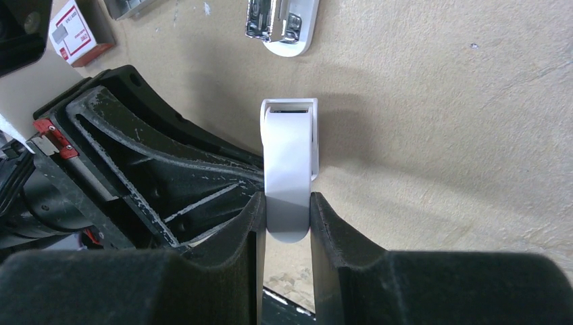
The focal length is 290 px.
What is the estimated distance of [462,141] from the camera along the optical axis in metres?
0.142

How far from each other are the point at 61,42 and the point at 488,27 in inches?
12.52

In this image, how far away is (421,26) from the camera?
0.430ft

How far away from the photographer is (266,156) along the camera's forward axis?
0.136 m

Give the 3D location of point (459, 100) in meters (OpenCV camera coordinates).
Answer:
(0.078, -0.031, 0.135)

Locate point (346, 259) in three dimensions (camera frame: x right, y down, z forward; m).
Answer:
(0.012, 0.021, 0.066)

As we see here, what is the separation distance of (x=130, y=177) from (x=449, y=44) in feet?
0.542

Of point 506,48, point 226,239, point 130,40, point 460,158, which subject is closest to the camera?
point 226,239

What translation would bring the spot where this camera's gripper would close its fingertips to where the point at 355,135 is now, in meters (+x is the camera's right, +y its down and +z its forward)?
(0.038, -0.033, 0.019)

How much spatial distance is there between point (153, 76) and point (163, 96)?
18mm

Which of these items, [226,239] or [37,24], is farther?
[37,24]

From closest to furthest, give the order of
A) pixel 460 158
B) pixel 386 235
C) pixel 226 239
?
pixel 226 239 → pixel 460 158 → pixel 386 235

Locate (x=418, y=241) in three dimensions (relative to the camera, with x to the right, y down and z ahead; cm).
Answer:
(7.6, 4.5, 17.6)

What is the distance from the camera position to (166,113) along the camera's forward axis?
0.170 meters

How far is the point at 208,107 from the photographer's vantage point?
219mm

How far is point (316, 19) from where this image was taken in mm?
153

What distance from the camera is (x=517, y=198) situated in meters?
0.140

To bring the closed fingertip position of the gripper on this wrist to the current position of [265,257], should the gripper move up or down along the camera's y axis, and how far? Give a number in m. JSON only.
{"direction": "down", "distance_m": 0.064}

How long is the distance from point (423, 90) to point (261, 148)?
0.111m

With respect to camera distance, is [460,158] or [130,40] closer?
[460,158]

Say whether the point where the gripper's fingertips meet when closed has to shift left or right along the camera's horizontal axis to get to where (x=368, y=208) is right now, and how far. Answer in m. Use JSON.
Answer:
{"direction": "right", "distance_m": 0.050}

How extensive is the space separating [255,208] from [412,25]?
108mm

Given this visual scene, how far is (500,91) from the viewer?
4.97 inches

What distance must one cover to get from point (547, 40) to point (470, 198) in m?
0.076

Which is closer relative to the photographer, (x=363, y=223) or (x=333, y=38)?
(x=333, y=38)

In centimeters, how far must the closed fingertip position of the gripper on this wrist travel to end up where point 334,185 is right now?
5.1

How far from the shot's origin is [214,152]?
0.587 feet
